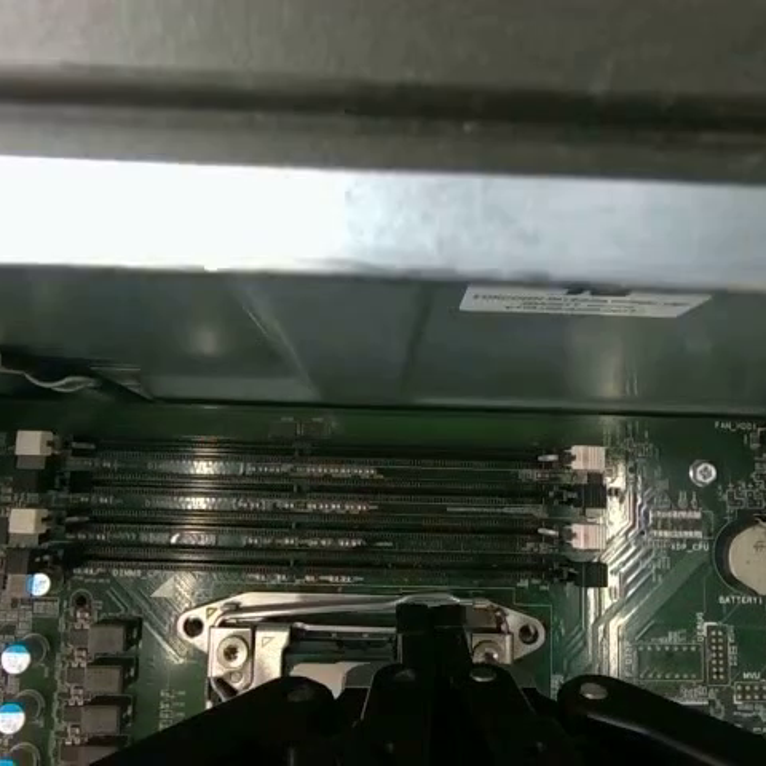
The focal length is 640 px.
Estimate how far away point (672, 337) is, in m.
0.100
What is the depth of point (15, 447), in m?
0.181
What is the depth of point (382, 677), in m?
0.114
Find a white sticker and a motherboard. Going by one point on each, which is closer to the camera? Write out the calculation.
White sticker: at (482, 299), depth ≈ 8.3 cm
Motherboard: at (106, 567), depth ≈ 17.7 cm
Compare the depths: 8.3 < 17.7
Closer to the camera: white sticker
